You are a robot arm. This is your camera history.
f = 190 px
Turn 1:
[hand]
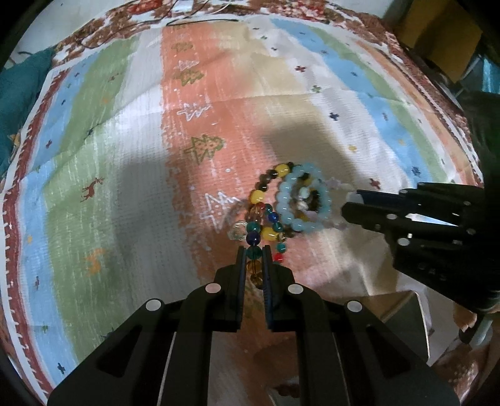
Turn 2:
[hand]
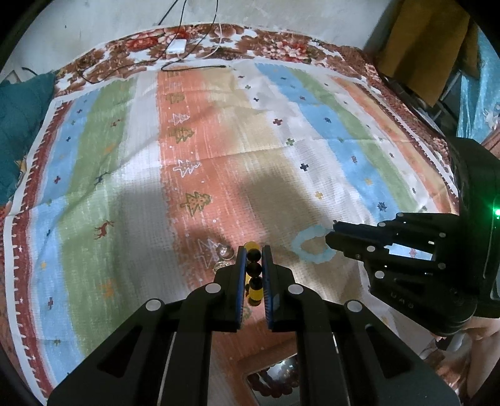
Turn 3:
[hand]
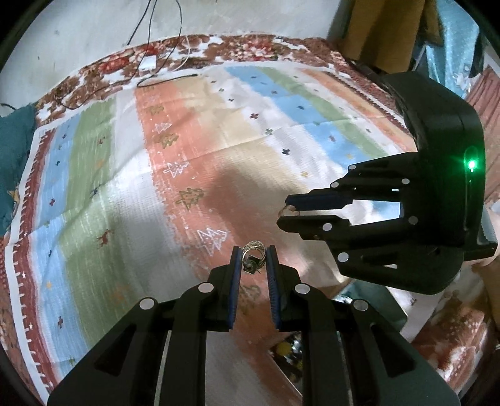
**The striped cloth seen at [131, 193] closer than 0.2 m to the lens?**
no

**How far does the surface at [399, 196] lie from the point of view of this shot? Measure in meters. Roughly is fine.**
0.11 m

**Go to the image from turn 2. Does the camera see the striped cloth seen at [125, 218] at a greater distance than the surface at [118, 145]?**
no

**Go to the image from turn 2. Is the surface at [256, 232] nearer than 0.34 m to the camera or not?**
yes

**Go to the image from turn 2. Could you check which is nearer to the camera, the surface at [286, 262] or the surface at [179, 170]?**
the surface at [286, 262]

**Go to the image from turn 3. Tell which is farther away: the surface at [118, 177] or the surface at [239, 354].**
the surface at [118, 177]

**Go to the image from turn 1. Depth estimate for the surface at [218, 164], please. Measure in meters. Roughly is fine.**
0.19 m

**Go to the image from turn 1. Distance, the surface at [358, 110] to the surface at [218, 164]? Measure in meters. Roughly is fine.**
0.25 m

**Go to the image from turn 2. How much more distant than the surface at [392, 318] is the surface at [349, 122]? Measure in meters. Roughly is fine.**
0.25 m

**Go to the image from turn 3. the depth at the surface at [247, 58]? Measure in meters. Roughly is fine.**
0.63 m

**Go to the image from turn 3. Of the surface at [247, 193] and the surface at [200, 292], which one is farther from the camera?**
the surface at [247, 193]

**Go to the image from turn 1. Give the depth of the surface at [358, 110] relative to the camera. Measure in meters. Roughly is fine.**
0.25 m

